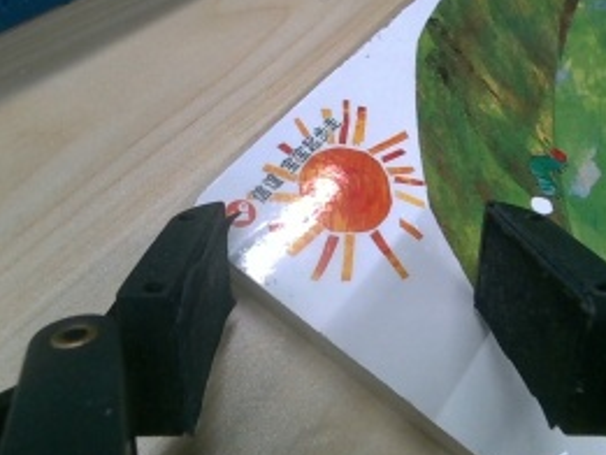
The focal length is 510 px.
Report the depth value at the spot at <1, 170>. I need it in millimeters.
About 121 mm.
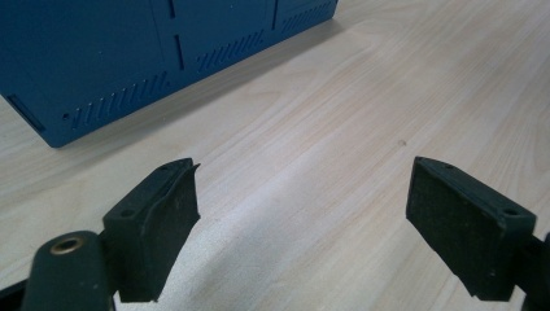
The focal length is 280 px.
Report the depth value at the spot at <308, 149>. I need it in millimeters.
About 182 mm.
